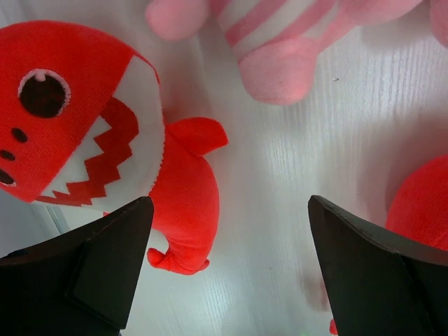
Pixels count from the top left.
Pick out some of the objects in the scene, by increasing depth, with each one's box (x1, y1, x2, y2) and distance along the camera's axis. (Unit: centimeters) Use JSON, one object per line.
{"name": "red shark plush toy", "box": [0, 21, 227, 274], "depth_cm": 13.7}
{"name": "pink striped plush toy", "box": [146, 0, 448, 105], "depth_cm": 14.1}
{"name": "red plush toy", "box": [386, 155, 448, 251], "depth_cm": 17.4}

